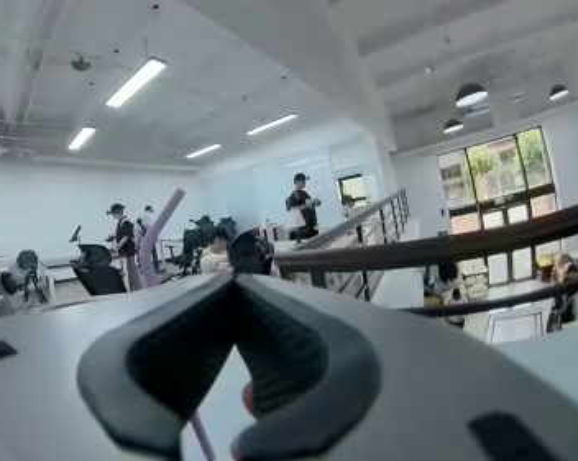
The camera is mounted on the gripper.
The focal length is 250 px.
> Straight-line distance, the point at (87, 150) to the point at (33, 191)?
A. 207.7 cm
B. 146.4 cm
B
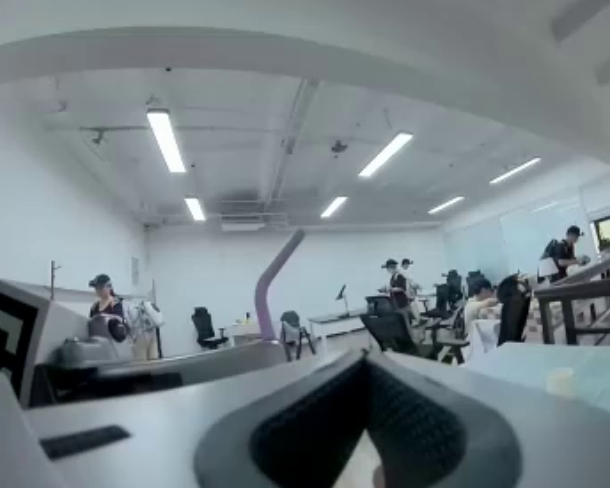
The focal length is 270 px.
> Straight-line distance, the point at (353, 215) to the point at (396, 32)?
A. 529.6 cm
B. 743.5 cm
A
